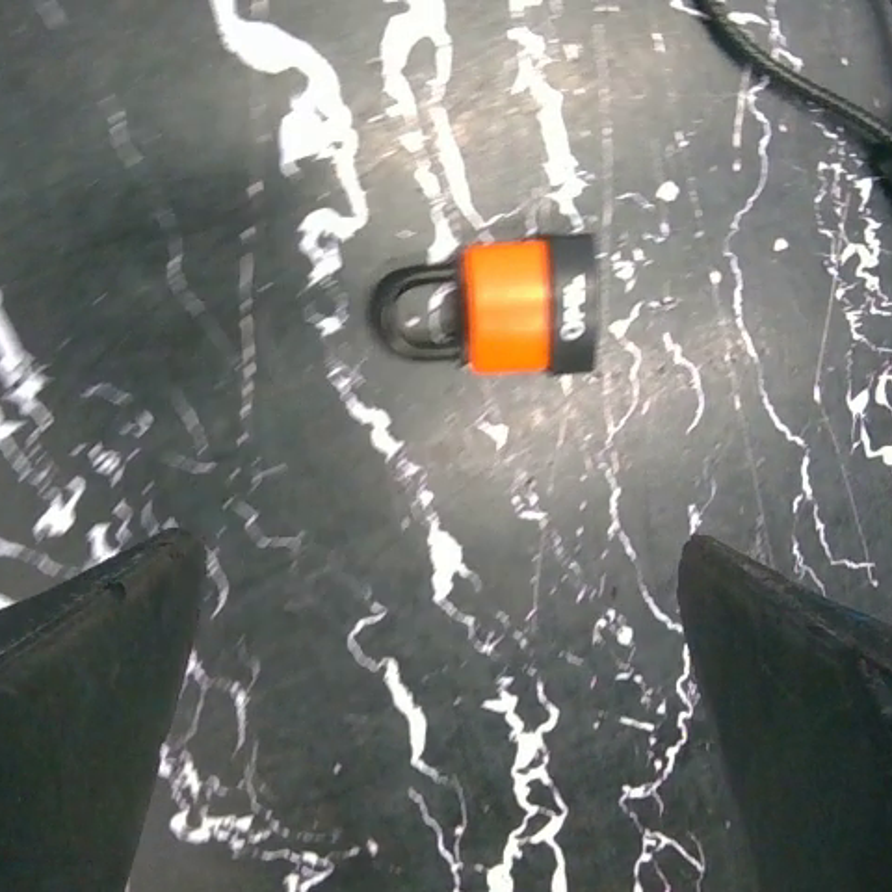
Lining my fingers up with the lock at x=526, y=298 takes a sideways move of 1.1 in to the right.
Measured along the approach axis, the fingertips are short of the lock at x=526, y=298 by 4.7 in.
